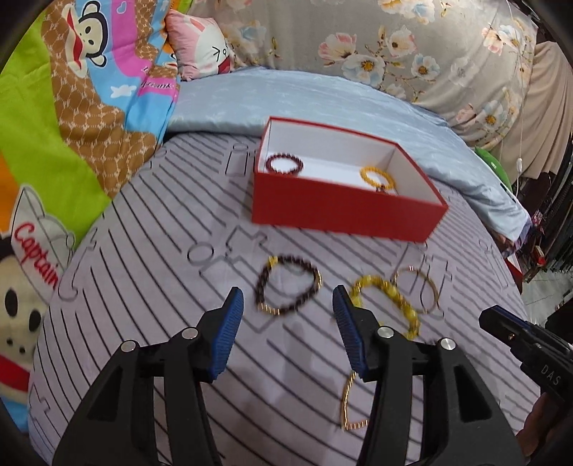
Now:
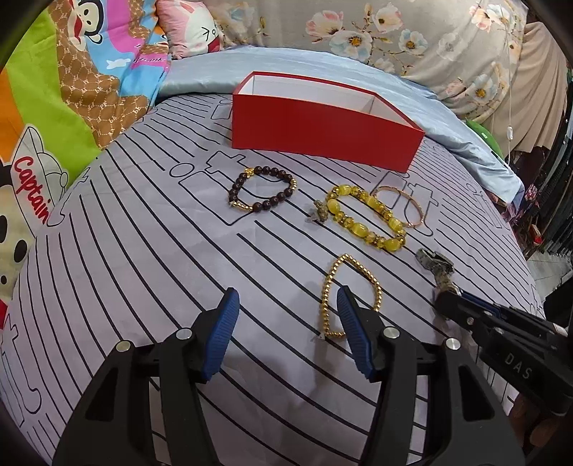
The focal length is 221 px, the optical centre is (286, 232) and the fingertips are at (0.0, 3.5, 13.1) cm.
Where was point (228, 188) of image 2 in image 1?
[253, 284]
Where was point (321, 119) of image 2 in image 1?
[349, 202]
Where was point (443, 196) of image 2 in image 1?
[457, 265]
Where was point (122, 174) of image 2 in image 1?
[135, 249]
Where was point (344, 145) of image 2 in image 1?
[367, 222]
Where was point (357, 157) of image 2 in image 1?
[379, 232]
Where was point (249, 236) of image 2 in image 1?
[278, 343]
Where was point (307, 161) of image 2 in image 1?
[330, 242]
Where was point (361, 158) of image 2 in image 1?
[382, 233]
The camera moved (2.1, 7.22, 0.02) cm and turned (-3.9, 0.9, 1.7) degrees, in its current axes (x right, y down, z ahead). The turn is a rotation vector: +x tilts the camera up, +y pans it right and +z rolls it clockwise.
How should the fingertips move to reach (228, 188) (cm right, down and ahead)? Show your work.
In image 1: (253, 284)
Lens distortion: small
Without the rotation = (253, 284) rotated by (3.9, -0.9, -1.7) degrees = (251, 269)
Parallax in y = 269 - 188 = 81 px
Pixels from centre = 269 - 232 = 37 px
Depth = (focal length * move down - pixels from centre * move ahead) / parallax = (221 * 7.22 - 37 * 0.02) / 81 = (1595.62 - 0.74) / 81 = 1594.88 / 81 = 19.7 cm
Right of the camera ~ -5.4 cm
Down from the camera ~ -4.1 cm
Offset = (right, down, depth) - fingertips = (-5.4, -4.1, 19.7) - (0.0, 3.5, 13.1) = (-5.4, -7.6, 6.6) cm
Between the fingers? no
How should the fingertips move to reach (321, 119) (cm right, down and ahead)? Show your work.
In image 1: (349, 202)
Lens distortion: too large to triangulate
Estimated depth ~ 20.7 cm
Right of the camera ~ 3.7 cm
Down from the camera ~ -11.8 cm
Offset = (right, down, depth) - fingertips = (3.7, -11.8, 20.7) - (0.0, 3.5, 13.1) = (3.7, -15.3, 7.6) cm
Between the fingers? no
